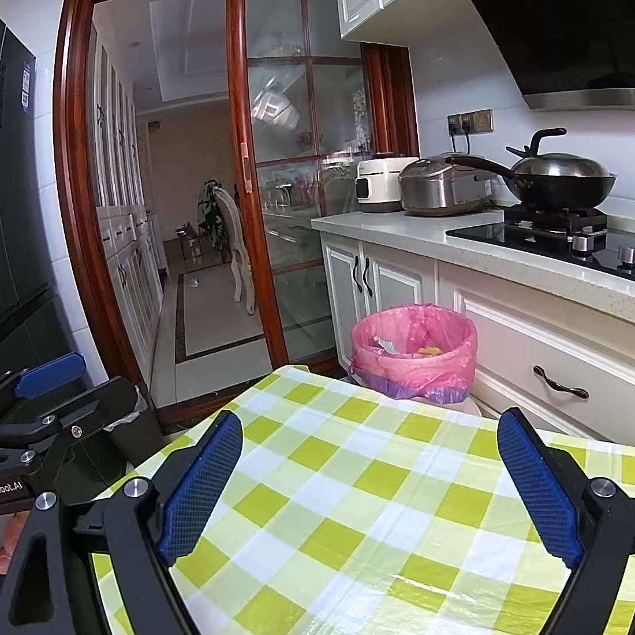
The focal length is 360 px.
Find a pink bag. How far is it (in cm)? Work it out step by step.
Pixel: (443, 378)
Edge pixels: (352, 343), (475, 359)
Size in pixels = sqrt((475 - 352)**2 + (359 - 343)**2) = 124 px
True size ~ 21.8 cm
Distance = focal length * true size / size in pixels = 360 * 21.8 / 124 = 63.3 cm
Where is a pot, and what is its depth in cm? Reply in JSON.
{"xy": [548, 180], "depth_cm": 66.1}
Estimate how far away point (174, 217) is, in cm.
474.5
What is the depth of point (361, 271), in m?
1.181
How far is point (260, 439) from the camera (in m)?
0.517
